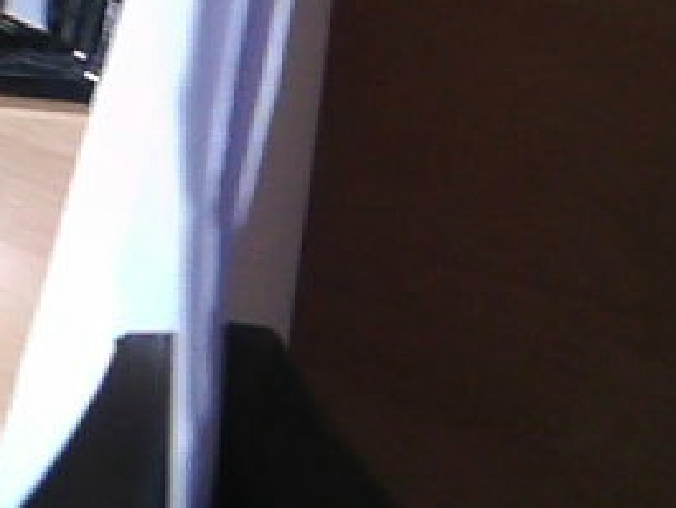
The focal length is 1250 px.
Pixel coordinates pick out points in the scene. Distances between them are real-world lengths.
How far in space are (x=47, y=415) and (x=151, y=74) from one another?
0.186ft

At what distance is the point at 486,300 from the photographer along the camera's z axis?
222mm

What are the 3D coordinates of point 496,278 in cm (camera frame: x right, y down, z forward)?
(2.7, 0.4, 22.2)

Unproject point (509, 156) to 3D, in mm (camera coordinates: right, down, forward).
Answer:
(30, -17, 225)

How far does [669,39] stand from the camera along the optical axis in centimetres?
21.7

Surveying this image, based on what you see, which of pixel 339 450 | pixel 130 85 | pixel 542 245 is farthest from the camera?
pixel 542 245

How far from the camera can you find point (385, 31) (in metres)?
0.241

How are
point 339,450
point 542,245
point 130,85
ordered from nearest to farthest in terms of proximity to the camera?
1. point 339,450
2. point 130,85
3. point 542,245

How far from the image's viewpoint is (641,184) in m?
0.214

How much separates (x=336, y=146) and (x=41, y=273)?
69 millimetres

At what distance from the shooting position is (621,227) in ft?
0.703

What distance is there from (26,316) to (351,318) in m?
0.072

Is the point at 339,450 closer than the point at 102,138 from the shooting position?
Yes

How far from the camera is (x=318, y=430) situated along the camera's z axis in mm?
99

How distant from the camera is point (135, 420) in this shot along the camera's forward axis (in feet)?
0.321

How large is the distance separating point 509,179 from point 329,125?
38mm

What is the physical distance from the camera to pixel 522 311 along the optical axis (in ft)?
0.718

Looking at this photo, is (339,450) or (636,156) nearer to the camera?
(339,450)

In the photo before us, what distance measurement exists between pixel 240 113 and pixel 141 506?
0.115 feet

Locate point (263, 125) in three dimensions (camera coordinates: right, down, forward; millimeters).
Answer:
(-6, -11, 107)

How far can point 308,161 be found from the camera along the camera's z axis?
235 mm

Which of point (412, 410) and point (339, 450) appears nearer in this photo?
point (339, 450)

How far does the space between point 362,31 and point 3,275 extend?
0.304 ft
